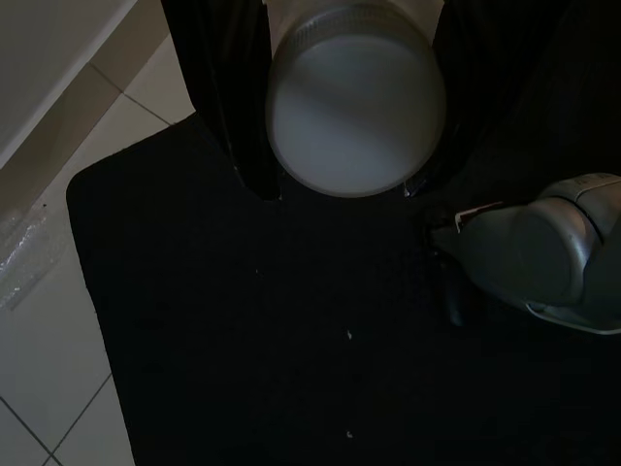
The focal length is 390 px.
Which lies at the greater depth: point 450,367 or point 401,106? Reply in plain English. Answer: It would be point 450,367.
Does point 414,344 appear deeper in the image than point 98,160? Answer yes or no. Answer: no
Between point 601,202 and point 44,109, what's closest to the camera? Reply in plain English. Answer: point 601,202
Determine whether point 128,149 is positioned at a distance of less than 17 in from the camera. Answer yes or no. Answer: no
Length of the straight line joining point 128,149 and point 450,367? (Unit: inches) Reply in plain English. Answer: It comes to 24.9 in.
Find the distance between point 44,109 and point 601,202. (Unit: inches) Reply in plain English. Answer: About 29.1 in, straight-line.
